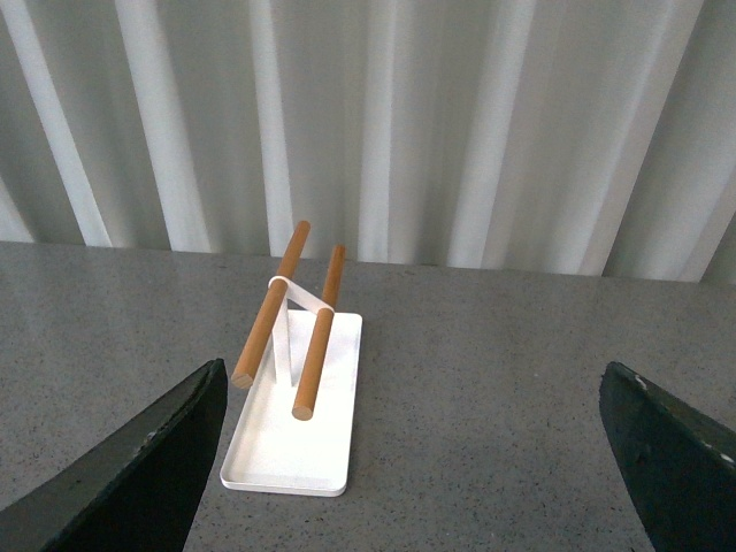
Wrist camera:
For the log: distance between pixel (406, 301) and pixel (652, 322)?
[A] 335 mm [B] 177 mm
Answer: A
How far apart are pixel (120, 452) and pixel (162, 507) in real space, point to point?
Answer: 13 mm
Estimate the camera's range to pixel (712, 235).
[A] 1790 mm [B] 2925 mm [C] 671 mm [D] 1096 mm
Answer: C
